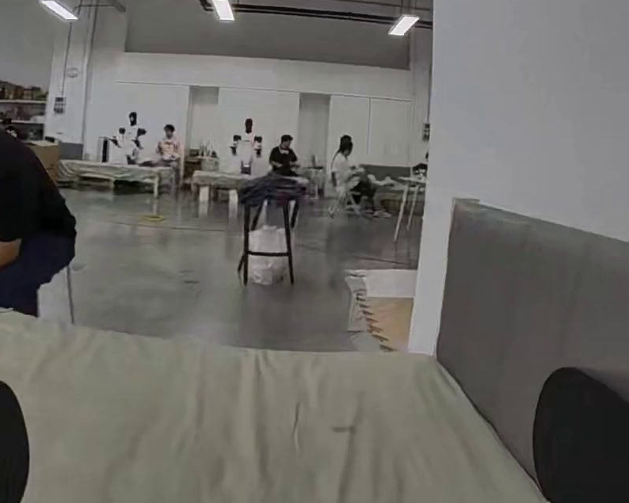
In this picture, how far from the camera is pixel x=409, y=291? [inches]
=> 129.0
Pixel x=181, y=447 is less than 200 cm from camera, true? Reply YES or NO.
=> YES
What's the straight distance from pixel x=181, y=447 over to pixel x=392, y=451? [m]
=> 0.334
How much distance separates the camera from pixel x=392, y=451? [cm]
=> 70.8
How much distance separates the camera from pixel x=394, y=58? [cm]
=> 779.8
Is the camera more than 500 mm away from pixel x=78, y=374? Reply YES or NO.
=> YES
